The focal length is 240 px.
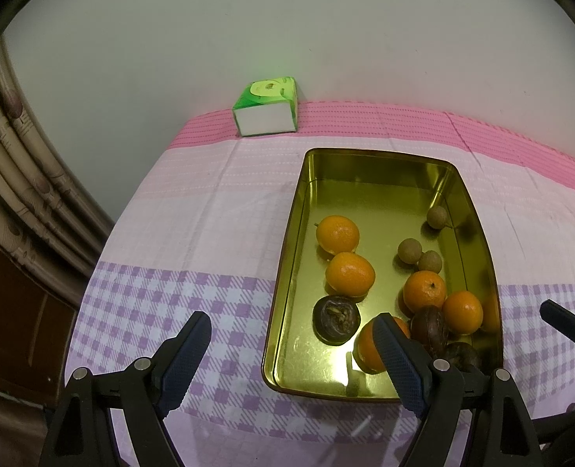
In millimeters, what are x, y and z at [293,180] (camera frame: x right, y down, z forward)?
(8, -67, 298)

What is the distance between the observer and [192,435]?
13.8 cm

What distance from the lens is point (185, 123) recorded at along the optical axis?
1.659 ft

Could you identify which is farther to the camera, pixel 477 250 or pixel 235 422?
pixel 477 250

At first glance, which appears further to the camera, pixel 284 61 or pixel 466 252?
pixel 284 61

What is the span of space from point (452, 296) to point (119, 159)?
2.807 feet

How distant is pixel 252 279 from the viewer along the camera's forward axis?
221 mm

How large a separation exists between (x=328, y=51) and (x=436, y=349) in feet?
1.553

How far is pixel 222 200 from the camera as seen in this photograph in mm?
292

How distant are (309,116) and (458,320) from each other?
394 mm

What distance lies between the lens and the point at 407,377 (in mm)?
70

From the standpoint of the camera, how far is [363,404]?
5.68 inches

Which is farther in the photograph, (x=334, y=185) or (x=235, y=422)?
(x=334, y=185)

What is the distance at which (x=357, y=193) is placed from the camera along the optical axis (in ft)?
0.883

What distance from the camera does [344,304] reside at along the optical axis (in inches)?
6.89

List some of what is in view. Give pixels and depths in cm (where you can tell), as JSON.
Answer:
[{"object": "gold metal tray", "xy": [290, 239], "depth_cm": 19.6}, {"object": "patterned curtain", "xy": [16, 180]}]

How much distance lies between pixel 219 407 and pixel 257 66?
0.526 meters

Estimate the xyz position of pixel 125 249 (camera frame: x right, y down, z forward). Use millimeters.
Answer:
(-217, 18, 270)
